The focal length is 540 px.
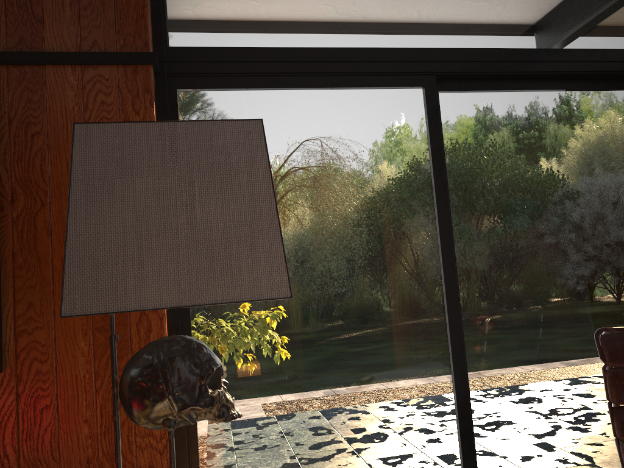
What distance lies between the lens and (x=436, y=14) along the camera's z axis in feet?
7.37

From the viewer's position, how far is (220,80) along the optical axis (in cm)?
204

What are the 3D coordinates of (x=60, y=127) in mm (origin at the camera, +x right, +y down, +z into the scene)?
(-861, -363, 1847)

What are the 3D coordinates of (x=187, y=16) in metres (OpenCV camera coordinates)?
(-0.47, -0.83, 2.05)

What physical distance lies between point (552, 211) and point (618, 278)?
41cm

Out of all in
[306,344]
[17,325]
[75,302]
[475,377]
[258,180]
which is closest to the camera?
[75,302]

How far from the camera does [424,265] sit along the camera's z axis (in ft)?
6.96

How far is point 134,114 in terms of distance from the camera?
1.90 meters

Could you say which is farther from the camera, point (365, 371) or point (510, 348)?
point (510, 348)

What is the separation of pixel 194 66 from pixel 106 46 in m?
0.31

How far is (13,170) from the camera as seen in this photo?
5.92 feet

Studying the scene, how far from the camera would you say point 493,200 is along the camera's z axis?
2257 mm

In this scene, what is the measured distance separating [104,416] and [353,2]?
180cm

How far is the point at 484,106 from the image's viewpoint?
229cm

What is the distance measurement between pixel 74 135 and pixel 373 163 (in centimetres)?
148

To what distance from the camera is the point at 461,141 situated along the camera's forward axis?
2258 mm

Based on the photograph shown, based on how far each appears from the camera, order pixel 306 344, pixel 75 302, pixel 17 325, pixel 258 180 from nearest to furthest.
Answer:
pixel 75 302, pixel 258 180, pixel 17 325, pixel 306 344

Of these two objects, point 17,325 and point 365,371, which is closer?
point 17,325

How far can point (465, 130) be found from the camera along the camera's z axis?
7.43 feet

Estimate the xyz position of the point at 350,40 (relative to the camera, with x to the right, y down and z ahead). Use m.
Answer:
(0.16, -0.78, 2.17)

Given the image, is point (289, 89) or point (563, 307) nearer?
point (289, 89)

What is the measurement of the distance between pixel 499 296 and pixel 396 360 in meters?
0.53

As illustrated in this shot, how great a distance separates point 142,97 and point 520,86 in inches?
61.7
